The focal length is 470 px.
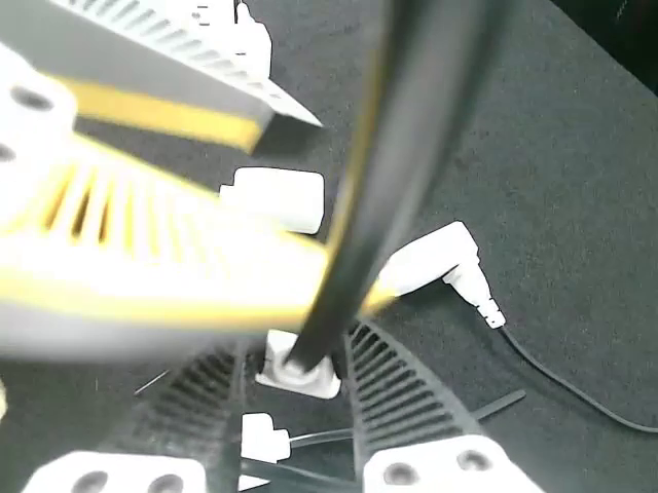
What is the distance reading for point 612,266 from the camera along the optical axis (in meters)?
0.294

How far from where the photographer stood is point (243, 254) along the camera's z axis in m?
0.069

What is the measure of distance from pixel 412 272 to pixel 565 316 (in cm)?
9.7

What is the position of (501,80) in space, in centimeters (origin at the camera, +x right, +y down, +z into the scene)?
(12.9, -11.5, 34.0)

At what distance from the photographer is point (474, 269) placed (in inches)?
10.34

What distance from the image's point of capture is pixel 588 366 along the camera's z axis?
26.3 centimetres

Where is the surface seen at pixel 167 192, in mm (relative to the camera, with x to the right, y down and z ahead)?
(-22, -7, 66)

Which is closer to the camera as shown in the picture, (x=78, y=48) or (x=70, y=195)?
(x=70, y=195)

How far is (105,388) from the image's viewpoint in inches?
8.25

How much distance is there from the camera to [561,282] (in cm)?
28.1

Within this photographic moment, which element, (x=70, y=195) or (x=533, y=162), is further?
(x=533, y=162)

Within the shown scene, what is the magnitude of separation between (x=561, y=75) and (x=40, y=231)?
390 millimetres

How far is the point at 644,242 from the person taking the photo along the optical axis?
0.307 meters

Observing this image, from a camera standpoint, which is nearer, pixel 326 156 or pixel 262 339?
pixel 262 339

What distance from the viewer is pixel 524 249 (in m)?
0.285

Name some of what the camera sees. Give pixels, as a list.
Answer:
- white held plug (299, 379)

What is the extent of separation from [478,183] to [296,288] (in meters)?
0.252
